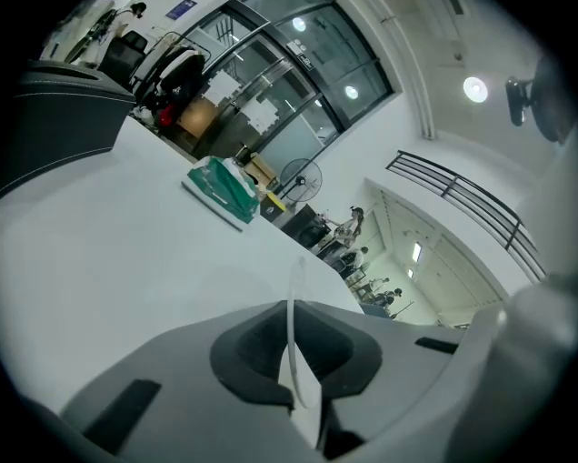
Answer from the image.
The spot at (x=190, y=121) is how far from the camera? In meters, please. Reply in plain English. Somewhere near 1.68 m.
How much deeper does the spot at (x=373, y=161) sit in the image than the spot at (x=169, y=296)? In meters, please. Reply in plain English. Looks like 2.70 m.
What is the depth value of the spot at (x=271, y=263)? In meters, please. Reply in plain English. Somewhere near 0.30 m.
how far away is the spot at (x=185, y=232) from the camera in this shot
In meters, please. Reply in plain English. About 0.17 m from the camera.
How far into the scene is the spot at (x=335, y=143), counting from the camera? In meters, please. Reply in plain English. I'd estimate 2.48 m.
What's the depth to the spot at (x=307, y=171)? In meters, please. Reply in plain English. The depth is 2.64 m.
